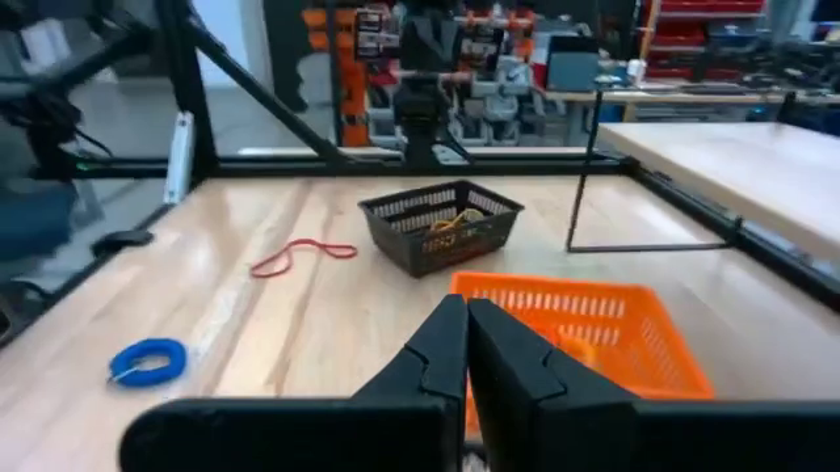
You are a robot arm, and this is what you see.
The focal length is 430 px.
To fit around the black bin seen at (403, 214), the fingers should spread 17 centimeters.
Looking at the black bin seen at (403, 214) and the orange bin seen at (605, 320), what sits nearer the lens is the orange bin.
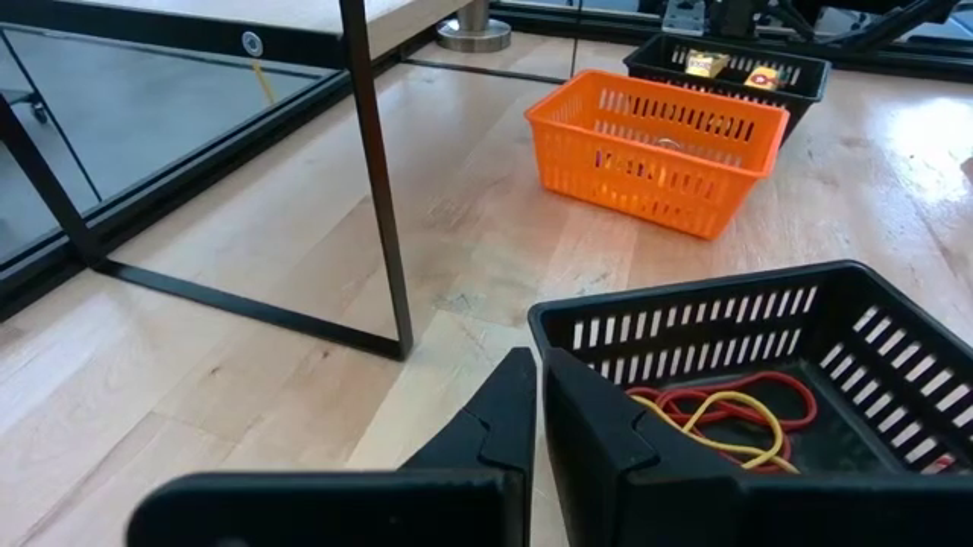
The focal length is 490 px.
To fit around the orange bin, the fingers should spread 14 centimeters.
